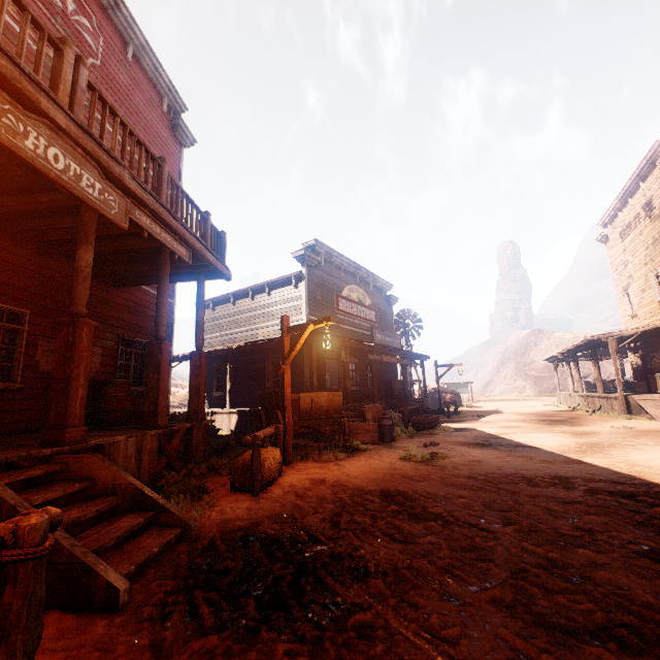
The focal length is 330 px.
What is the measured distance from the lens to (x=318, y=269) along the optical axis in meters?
16.5

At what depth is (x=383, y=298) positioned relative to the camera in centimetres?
2256

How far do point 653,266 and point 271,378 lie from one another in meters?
21.4

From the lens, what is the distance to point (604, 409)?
16406 millimetres

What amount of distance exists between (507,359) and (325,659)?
7116 centimetres

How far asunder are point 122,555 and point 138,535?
1.88ft

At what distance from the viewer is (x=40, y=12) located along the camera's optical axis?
7.29 m

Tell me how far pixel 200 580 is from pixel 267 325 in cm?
1396

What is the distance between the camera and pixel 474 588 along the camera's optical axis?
8.27 ft

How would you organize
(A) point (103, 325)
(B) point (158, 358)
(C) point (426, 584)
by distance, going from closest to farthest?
1. (C) point (426, 584)
2. (B) point (158, 358)
3. (A) point (103, 325)

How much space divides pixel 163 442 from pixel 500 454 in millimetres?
7161

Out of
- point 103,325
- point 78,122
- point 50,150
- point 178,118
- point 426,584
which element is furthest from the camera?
point 178,118

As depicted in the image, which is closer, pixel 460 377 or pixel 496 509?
pixel 496 509

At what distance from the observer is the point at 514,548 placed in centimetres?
312

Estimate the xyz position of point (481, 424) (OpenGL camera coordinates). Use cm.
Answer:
(645, -403, -1408)

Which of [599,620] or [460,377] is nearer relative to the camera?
[599,620]

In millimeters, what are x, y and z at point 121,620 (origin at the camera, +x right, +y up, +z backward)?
(-1455, -2022, -2299)

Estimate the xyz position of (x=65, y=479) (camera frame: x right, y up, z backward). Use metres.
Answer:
(-3.01, -1.70, -3.75)

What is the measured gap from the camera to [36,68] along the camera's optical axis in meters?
3.72

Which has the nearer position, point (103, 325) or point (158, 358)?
point (158, 358)

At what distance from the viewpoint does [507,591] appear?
247cm

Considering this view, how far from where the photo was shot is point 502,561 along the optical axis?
114 inches

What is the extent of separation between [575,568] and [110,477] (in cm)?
462
